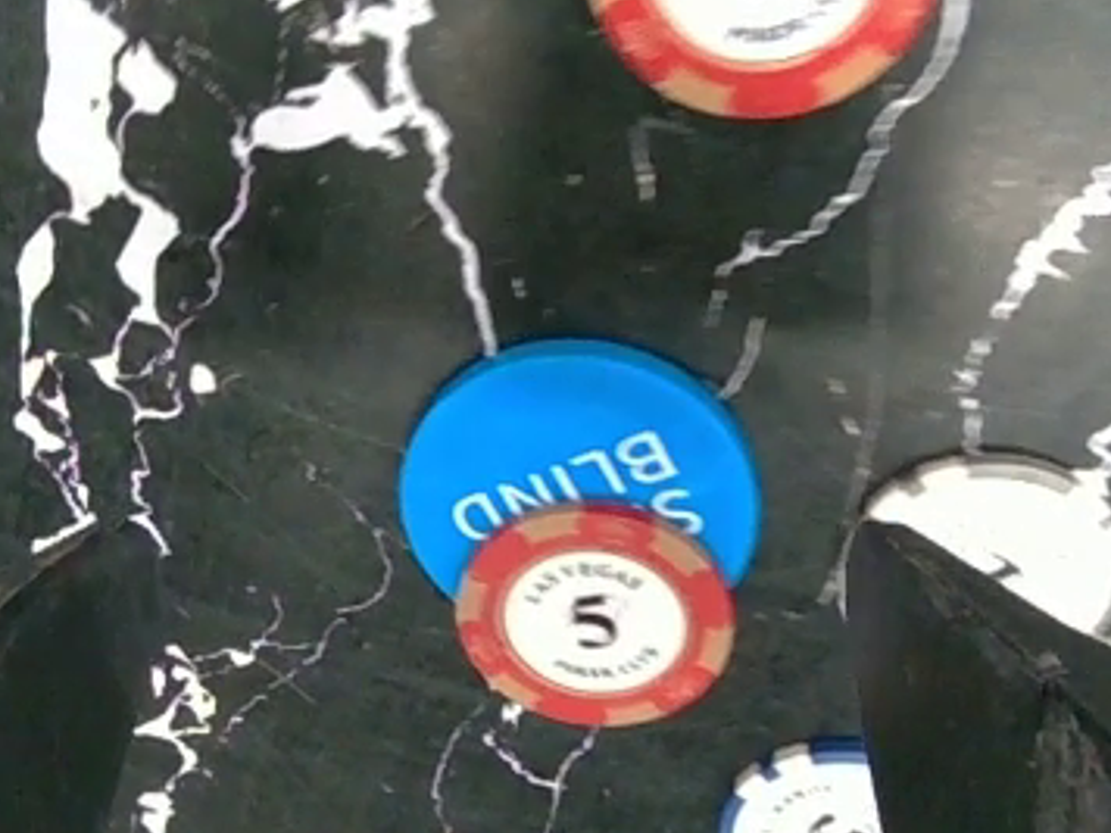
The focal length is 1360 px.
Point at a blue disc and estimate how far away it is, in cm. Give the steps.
Location: (575, 422)
Edges: (399, 469), (749, 458)
Span in the image = √((749 - 399)² + (469 - 458)²) = 350 px
Real span ≈ 4.8 cm
Depth = focal length × real span / span in the image = 1360 × 4.8 / 350 = 18.7 cm
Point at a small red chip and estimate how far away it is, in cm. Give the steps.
Location: (594, 606)
Edges: (457, 616), (734, 616)
Span in the image = 734 - 457 = 277 px
Real span ≈ 4.0 cm
Depth = focal length × real span / span in the image = 1360 × 4.0 / 277 = 19.6 cm
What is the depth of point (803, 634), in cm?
20.4
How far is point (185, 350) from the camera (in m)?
0.189
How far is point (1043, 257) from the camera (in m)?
0.169
